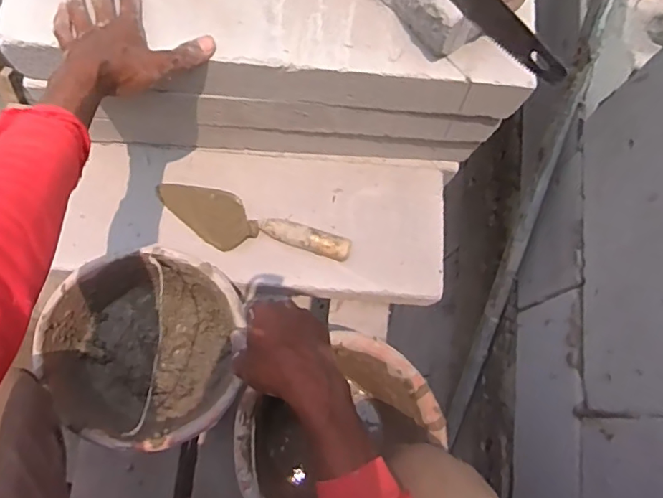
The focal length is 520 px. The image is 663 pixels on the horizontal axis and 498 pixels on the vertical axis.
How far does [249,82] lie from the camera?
23.59 inches

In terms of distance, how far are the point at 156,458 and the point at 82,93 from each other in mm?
538

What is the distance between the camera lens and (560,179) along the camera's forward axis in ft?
2.67

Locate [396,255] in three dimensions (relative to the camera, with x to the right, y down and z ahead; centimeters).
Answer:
(9.1, 0.9, 77.2)

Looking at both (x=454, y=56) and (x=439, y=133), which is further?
(x=439, y=133)

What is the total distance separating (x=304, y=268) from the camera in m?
0.75

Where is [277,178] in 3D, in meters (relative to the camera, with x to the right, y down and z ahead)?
(-0.084, -0.106, 0.780)

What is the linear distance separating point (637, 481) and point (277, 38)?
0.60 m

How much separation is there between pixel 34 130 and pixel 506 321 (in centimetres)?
79.4

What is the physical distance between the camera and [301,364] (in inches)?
18.31

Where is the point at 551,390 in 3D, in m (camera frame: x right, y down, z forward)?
(0.303, 0.197, 0.758)

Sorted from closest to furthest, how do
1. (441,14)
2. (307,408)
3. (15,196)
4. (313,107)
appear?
(15,196) < (307,408) < (441,14) < (313,107)

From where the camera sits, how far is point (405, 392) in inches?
26.83

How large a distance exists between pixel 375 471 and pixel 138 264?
408 millimetres

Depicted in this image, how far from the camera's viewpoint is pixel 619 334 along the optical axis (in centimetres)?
62.5

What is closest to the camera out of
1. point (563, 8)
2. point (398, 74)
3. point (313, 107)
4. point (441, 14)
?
point (441, 14)

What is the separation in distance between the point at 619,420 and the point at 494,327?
0.34 metres

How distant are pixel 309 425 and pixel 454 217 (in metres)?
0.97

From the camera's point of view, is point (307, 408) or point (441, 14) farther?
point (441, 14)

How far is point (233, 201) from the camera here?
0.70 m

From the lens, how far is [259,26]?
577 mm

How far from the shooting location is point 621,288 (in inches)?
24.95

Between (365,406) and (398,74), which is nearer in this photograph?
(398,74)
